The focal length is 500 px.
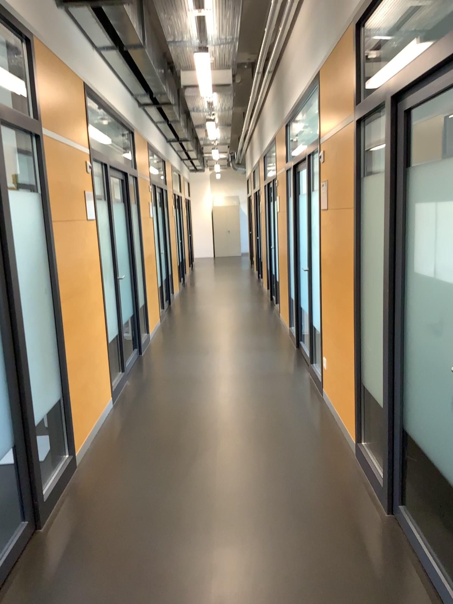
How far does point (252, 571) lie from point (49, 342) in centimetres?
167

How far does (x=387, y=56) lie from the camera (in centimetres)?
326

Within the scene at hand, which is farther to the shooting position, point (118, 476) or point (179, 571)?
point (118, 476)

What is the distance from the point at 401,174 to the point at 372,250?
56 centimetres

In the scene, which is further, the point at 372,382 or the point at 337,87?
the point at 337,87

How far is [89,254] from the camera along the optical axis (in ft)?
12.3

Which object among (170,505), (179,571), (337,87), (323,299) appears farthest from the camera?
(323,299)

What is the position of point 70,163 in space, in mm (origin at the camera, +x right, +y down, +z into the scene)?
(-1019, -873, 3320)

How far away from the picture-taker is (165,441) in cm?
357

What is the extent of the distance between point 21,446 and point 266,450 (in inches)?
62.3

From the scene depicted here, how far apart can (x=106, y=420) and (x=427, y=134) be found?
310 centimetres

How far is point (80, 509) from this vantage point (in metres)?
2.78

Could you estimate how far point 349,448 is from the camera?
132 inches

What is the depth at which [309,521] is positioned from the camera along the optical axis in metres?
2.57

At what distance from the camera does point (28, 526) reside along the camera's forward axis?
251 centimetres

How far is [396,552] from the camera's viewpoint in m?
2.31

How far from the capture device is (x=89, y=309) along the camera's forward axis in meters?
3.73

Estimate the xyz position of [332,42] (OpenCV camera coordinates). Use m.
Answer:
(0.79, -1.86, 3.71)

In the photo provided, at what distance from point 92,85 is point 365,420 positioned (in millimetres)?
3286

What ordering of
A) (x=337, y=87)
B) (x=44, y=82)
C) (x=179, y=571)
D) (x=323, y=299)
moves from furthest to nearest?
(x=323, y=299), (x=337, y=87), (x=44, y=82), (x=179, y=571)

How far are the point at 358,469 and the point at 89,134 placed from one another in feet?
10.2

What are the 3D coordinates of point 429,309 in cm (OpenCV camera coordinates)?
(86, 6, 213)

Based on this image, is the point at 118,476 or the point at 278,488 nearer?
the point at 278,488
